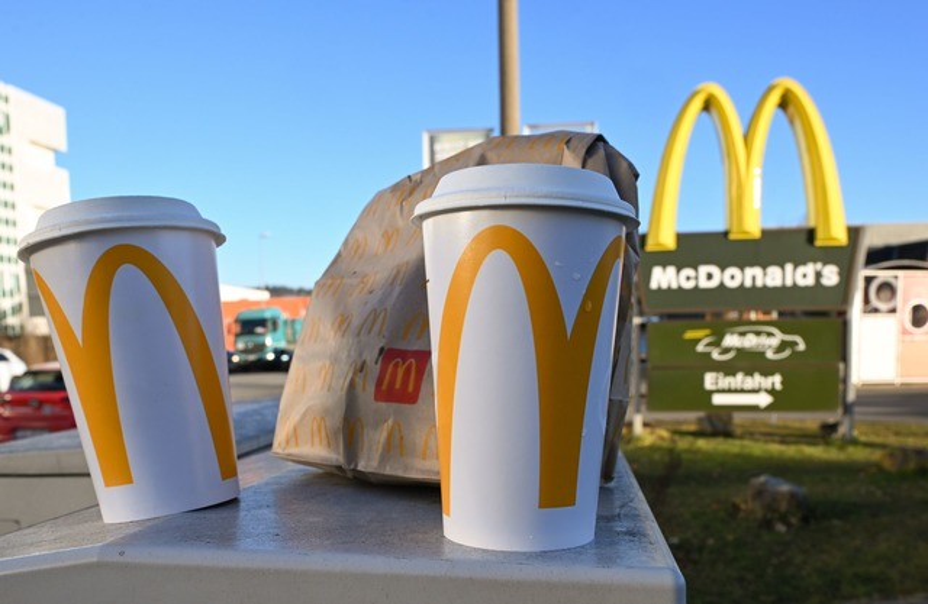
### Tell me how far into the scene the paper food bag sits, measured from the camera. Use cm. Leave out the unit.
49.4

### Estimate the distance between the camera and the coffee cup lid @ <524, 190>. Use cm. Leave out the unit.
38.2

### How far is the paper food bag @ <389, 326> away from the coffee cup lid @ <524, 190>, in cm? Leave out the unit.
14.1

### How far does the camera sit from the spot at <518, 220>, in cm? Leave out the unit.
38.5

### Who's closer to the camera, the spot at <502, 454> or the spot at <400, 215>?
spot at <502, 454>

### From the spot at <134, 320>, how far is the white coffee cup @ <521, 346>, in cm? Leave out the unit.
18.2

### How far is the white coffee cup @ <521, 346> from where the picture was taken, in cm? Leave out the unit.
38.6

